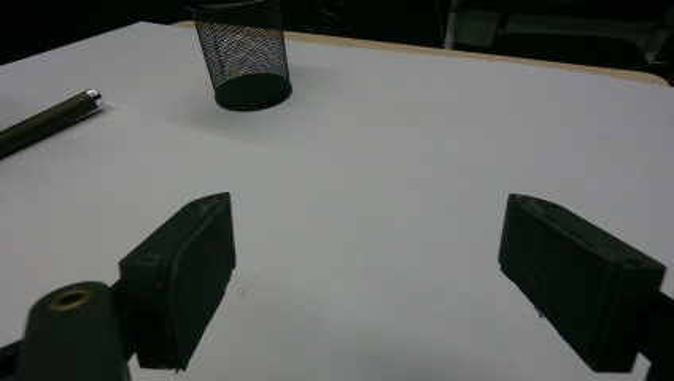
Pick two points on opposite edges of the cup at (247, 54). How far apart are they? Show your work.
Physical size ~ 7.5 cm
Edges: (206, 60), (285, 49)
Size in pixels = sqrt((285 - 206)**2 + (60 - 49)**2) = 80 px
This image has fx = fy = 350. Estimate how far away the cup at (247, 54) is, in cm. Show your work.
Depth = focal length * physical size / size in pixels = 350 * 7.5 / 80 = 32.8 cm
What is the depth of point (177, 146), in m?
0.30
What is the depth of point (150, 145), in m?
0.31
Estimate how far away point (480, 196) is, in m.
0.24
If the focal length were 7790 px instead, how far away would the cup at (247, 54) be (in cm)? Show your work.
Depth = focal length * physical size / size in pixels = 7790 * 7.5 / 80 = 730.3 cm
